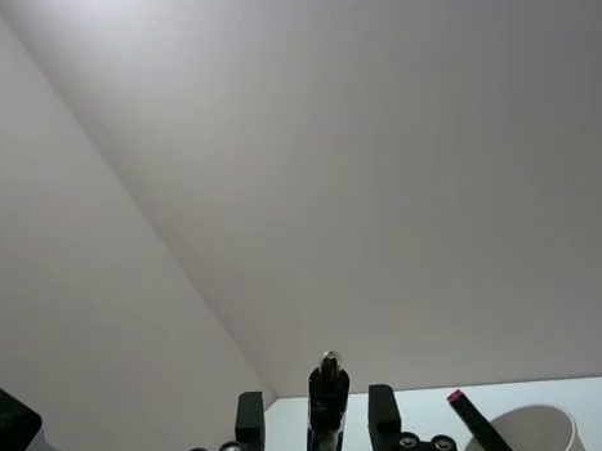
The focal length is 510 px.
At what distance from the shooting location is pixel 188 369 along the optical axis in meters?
0.994

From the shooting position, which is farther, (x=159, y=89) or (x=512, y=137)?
(x=159, y=89)

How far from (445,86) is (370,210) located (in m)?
0.210

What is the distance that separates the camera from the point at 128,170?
3.597 ft

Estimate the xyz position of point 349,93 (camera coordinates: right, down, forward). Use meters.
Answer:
(0.064, -0.171, 0.668)

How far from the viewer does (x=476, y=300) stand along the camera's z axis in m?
0.660

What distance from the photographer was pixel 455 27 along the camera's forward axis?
54.7cm

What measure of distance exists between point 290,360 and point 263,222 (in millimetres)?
321

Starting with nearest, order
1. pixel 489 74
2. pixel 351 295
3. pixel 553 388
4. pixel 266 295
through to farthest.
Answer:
pixel 489 74
pixel 553 388
pixel 351 295
pixel 266 295

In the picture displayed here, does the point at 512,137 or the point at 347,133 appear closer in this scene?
the point at 512,137

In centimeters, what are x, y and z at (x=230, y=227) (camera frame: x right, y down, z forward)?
(-13.4, 0.5, 96.6)

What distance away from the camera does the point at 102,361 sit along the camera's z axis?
0.893 metres

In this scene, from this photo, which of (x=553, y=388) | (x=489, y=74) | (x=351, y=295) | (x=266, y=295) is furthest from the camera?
(x=266, y=295)

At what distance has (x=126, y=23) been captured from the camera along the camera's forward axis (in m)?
0.885

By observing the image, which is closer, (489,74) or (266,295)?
(489,74)

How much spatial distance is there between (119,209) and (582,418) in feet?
2.777

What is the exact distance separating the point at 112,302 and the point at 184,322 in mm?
150

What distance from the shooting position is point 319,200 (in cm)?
78.5

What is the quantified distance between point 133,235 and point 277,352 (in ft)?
1.248

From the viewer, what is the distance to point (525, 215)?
22.45 inches

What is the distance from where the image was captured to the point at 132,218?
1010 mm

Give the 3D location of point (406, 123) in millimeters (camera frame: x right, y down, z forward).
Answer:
(131, -126, 633)

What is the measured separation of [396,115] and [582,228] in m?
0.252
